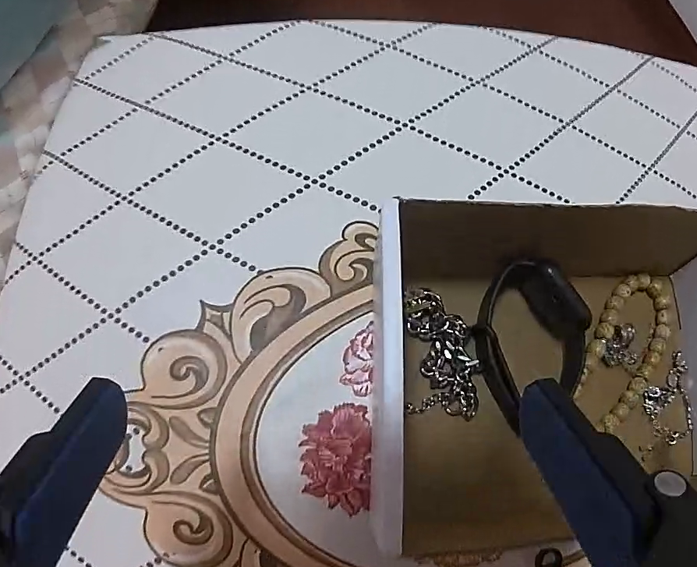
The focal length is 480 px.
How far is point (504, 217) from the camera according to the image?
16.9cm

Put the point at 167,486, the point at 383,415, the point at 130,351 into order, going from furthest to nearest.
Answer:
the point at 130,351
the point at 167,486
the point at 383,415

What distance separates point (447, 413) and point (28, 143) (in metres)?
0.294

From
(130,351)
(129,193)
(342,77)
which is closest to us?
(130,351)

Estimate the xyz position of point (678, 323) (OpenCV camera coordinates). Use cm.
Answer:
(18.0, 2.5, 21.5)

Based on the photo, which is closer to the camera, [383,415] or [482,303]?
[383,415]

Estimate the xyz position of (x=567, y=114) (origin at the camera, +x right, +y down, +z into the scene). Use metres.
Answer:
(0.140, -0.103, 0.265)

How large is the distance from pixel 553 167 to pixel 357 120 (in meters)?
0.115

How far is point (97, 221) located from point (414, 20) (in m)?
0.887

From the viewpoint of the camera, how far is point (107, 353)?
20.8cm

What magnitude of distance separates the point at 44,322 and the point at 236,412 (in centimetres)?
11.3

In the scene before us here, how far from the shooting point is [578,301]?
7.38 inches

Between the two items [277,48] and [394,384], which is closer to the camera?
[394,384]

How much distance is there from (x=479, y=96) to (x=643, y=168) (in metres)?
0.115

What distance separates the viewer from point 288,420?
0.201 meters

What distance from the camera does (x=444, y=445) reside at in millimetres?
197

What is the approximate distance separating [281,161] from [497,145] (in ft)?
0.399

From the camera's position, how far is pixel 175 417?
200mm

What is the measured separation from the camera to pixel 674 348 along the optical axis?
211 mm

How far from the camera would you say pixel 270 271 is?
0.225 meters

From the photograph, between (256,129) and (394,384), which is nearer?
(394,384)

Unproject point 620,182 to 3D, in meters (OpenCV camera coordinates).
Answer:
(0.163, -0.057, 0.248)

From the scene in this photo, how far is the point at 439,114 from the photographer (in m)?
0.260
